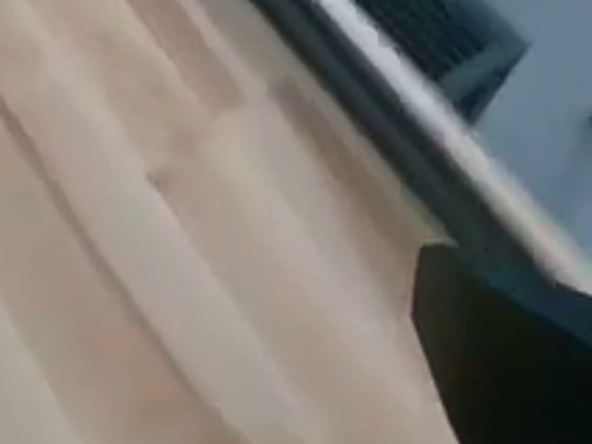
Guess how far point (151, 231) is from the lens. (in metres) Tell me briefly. From where the picture was taken, point (151, 231) is about 0.413 m away.
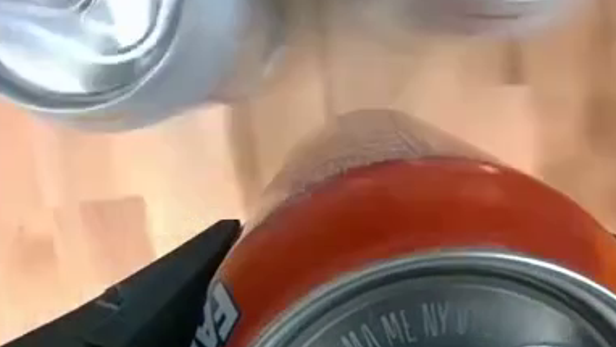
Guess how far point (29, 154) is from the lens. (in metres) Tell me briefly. From where the picture was taken, point (29, 154) is about 0.242 m away.
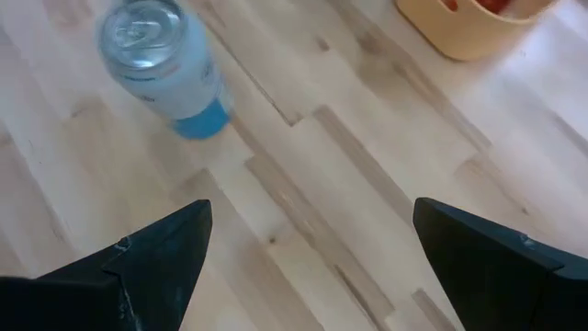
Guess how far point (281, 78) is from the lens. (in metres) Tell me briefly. From where the picture was taken, point (281, 78) is about 0.304 m away.
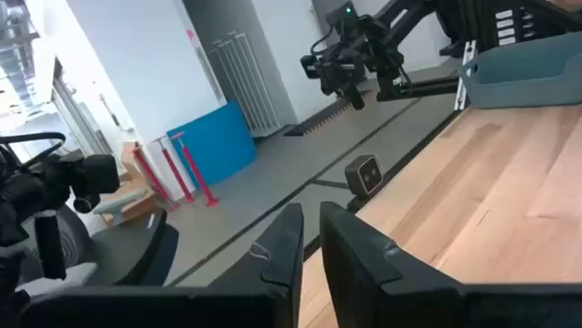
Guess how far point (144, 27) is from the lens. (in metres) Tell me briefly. From where the picture was taken, point (144, 27) is about 2.722 m away.
